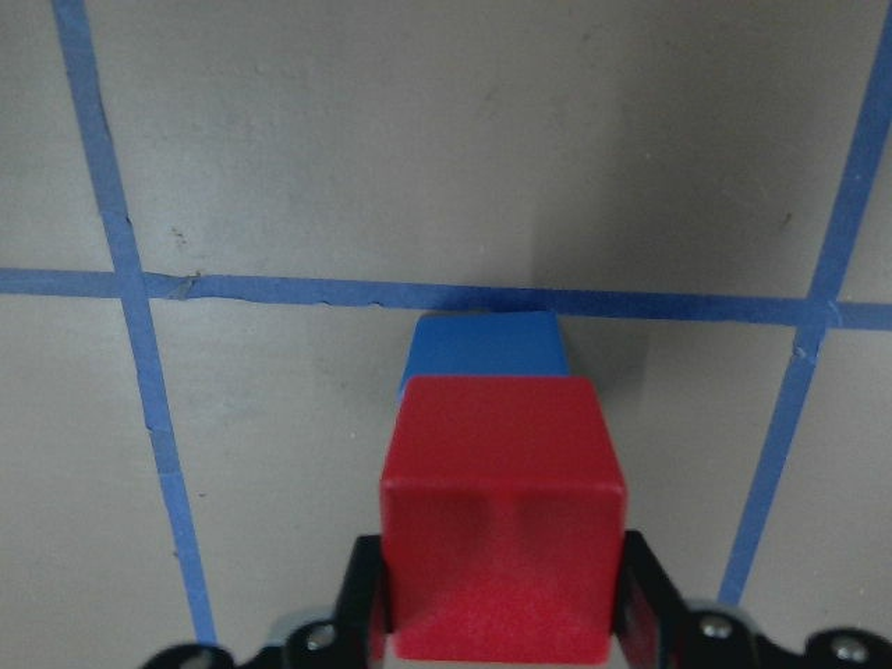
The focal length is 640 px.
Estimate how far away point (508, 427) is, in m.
0.15
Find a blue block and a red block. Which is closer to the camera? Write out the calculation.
Blue block: pixel (488, 344), depth: about 20.3 cm
Red block: pixel (503, 488), depth: about 13.2 cm
Compare the depths: 13.2 < 20.3
Closer to the camera: red block
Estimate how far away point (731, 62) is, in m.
0.18
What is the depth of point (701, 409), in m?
0.24
